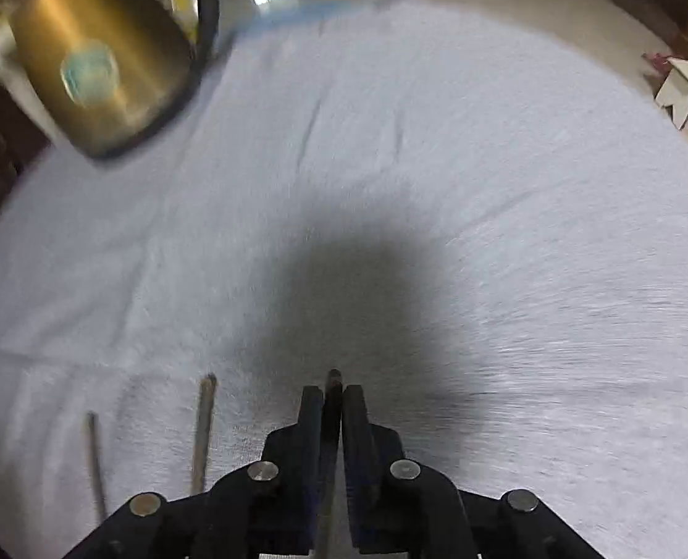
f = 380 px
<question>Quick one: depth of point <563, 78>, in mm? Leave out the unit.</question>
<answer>252</answer>
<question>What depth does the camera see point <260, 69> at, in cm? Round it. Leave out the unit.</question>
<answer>34</answer>
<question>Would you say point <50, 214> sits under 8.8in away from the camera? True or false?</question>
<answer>false</answer>
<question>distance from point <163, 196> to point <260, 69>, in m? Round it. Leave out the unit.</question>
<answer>0.17</answer>
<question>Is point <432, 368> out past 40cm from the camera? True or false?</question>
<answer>false</answer>
